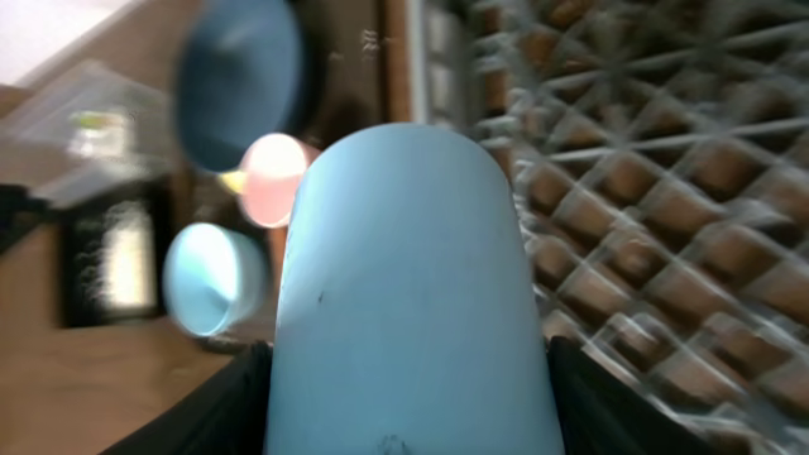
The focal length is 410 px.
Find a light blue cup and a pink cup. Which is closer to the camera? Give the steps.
Light blue cup: pixel (215, 271), depth ≈ 49.1 cm
Pink cup: pixel (276, 162), depth ≈ 36.5 cm
Comparison: 36.5 < 49.1
Closer to the camera: pink cup
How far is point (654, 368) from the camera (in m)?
0.268
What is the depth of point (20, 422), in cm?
76.4
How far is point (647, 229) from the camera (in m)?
0.272
